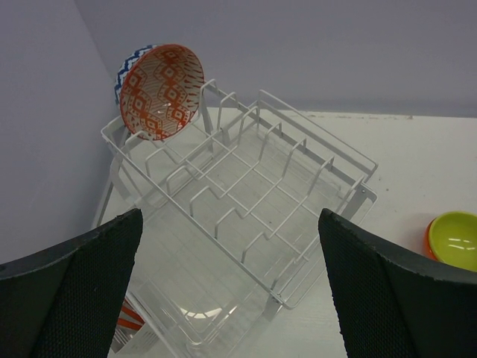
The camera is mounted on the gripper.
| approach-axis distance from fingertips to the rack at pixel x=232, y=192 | 30cm |
